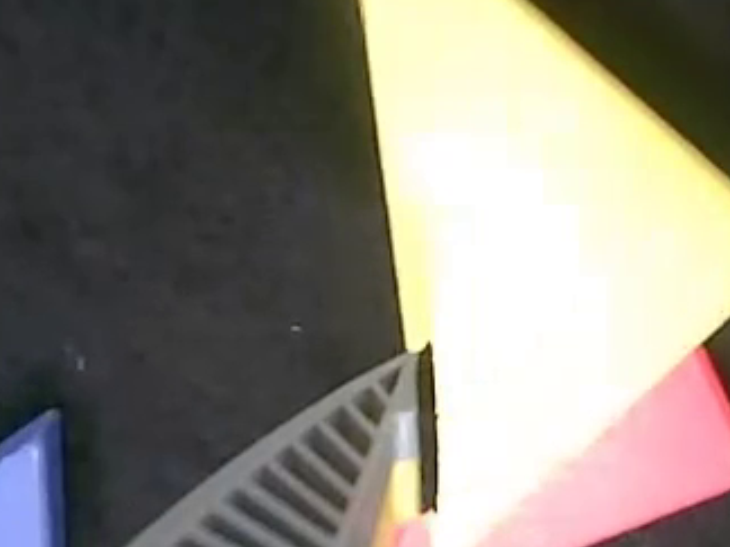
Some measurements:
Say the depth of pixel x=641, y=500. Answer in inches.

Approx. 5.8 inches

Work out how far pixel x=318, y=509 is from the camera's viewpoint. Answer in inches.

Approx. 4.1 inches

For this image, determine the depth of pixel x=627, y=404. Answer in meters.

Approx. 0.129 meters

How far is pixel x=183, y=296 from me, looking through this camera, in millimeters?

Approx. 143 millimeters

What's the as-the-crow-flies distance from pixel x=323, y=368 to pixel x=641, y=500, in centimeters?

Approx. 5.0 centimeters

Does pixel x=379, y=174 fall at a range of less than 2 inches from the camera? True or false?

False

